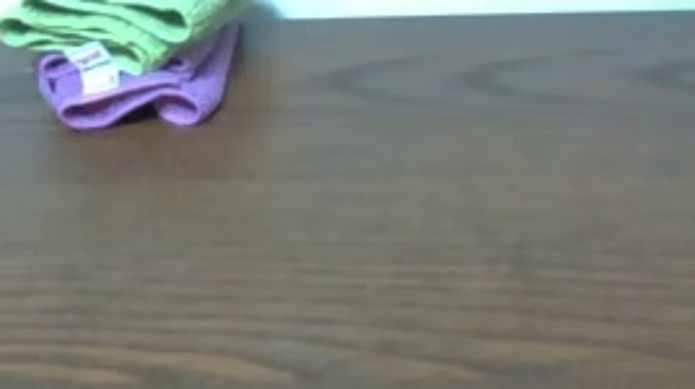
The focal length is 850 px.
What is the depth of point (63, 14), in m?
0.46
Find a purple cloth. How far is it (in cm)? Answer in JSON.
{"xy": [185, 89], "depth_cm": 46.9}
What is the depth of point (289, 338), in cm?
34.6
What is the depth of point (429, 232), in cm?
39.9
